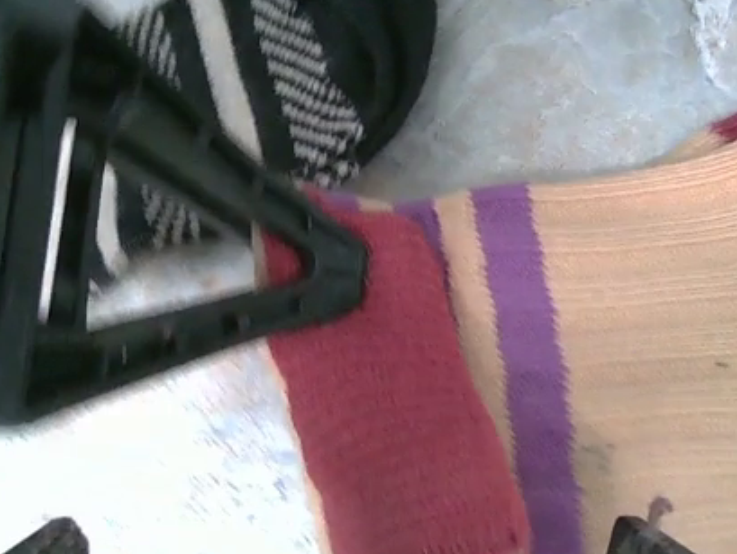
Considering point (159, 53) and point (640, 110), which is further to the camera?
point (159, 53)

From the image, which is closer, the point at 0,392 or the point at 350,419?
the point at 0,392

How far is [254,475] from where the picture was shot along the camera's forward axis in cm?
17.9

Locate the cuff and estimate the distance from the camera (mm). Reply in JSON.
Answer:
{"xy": [386, 410], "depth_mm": 138}

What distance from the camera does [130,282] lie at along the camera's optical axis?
20.9 centimetres

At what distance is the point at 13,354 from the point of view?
8.8 cm

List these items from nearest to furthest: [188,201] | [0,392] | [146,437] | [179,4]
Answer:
1. [0,392]
2. [188,201]
3. [146,437]
4. [179,4]

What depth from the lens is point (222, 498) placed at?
7.10 inches

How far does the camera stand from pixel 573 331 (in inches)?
6.09

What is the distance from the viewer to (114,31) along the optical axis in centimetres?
10.1

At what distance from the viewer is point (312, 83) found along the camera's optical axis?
186mm

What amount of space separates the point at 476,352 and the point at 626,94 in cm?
7.1

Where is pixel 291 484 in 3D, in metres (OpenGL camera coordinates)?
(-0.020, -0.052, -0.175)

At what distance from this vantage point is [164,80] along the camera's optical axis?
0.110m

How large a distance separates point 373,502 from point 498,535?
0.023m

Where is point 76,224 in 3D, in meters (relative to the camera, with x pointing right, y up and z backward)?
(-0.044, 0.008, -0.104)

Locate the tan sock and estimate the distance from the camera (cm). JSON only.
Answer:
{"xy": [700, 354], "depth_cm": 14.8}

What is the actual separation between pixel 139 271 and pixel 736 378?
0.518ft

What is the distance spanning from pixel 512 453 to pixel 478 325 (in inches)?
1.13
